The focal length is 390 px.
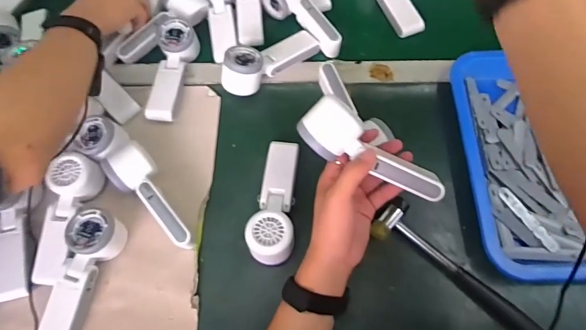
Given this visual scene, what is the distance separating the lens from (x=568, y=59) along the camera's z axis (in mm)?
236

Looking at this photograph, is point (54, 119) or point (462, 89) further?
point (462, 89)

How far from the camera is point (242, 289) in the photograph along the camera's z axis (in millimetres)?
511

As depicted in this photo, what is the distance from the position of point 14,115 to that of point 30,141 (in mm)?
27

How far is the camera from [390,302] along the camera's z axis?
494mm

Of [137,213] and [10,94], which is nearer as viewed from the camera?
[10,94]

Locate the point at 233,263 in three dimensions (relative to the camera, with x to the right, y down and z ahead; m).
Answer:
(-0.077, 0.128, 0.523)

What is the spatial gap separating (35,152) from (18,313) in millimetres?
269

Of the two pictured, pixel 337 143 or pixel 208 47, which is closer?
pixel 337 143

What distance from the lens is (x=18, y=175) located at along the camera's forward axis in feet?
1.196

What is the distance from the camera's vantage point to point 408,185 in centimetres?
41.8

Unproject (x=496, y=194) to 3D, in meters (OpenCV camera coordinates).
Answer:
(0.268, 0.038, 0.519)

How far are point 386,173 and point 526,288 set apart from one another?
0.851 feet

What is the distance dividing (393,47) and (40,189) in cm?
58.5

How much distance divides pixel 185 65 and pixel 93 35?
0.143 m

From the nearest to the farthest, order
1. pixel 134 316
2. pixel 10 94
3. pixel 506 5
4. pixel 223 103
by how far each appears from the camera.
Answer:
pixel 506 5
pixel 10 94
pixel 134 316
pixel 223 103

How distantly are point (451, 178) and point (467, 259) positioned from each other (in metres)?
0.114

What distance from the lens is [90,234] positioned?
19.78 inches

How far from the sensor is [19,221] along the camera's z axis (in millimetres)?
534

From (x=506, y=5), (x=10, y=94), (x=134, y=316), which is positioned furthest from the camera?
(x=134, y=316)

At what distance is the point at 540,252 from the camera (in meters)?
0.493

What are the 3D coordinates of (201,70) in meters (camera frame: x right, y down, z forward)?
(-0.151, -0.158, 0.648)

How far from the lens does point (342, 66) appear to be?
614 millimetres
